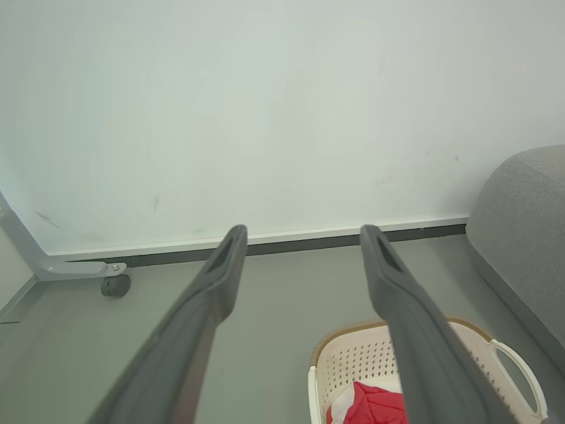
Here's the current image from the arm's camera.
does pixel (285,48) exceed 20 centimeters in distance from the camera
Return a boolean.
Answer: True
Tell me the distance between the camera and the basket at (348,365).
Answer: Looks like 48.4 centimeters.
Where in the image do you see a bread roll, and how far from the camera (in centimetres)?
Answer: I can't spot any bread roll.
